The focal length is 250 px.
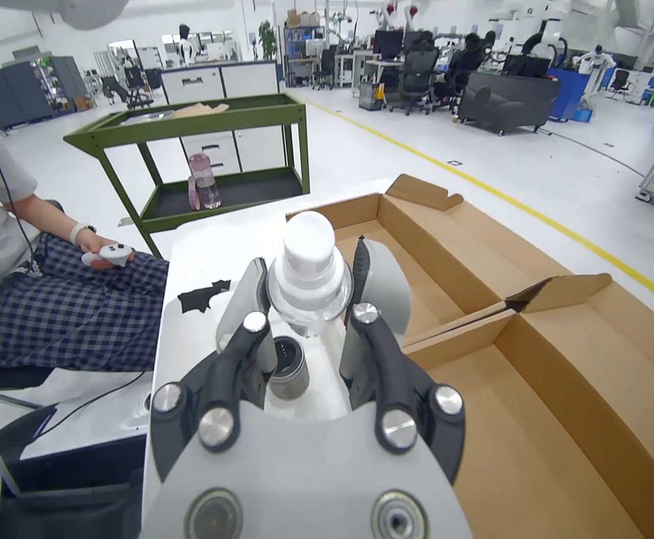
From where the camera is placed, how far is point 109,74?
4.51 m

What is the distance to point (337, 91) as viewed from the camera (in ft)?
17.35

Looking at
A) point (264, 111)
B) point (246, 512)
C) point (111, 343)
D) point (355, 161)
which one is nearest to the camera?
point (246, 512)

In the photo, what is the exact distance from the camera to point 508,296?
307 millimetres

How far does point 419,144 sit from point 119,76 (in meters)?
5.65

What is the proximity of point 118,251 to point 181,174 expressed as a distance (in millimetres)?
2116

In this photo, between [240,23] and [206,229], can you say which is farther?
[240,23]

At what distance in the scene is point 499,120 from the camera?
2.78m

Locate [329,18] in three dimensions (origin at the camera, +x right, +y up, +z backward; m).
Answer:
(0.247, 4.900, -4.633)

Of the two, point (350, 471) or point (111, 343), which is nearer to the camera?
point (350, 471)

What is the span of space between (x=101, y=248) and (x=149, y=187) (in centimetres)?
198.5

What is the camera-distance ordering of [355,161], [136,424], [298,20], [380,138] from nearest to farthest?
[136,424] < [355,161] < [380,138] < [298,20]

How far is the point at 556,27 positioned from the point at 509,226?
2861mm

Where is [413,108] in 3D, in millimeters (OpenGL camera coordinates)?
(1565, 2498, -3870)

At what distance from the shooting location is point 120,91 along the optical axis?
415.1 centimetres

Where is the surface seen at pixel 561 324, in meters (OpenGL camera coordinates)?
(0.310, -0.081, -0.286)

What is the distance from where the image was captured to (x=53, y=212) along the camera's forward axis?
604mm

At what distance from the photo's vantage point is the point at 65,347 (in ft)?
1.62

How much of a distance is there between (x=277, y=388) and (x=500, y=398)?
265mm

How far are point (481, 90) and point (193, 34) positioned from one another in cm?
540.2

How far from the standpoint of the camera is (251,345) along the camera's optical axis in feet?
0.27

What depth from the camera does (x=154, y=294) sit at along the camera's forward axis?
2.119 feet

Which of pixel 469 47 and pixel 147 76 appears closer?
pixel 469 47
